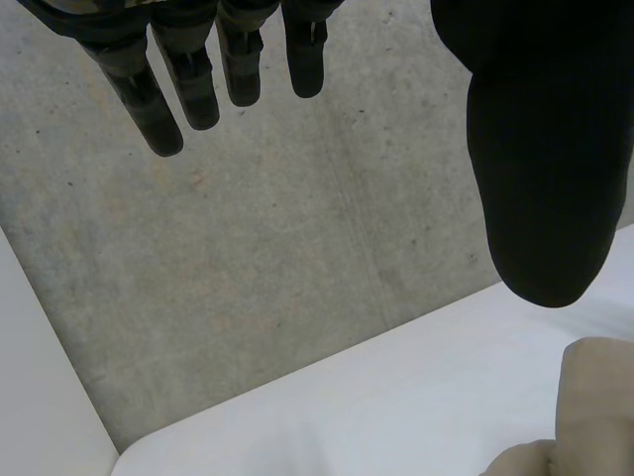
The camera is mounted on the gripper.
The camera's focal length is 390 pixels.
The camera is separated from pixel column 146, row 301 by 69.2 centimeters.
The camera is separated from pixel column 466, row 350 by 64.7 centimeters.
The camera is separated from pixel column 74, row 392 by 65.1 centimeters.
The camera is separated from pixel column 464, row 300 by 80.1 centimeters.
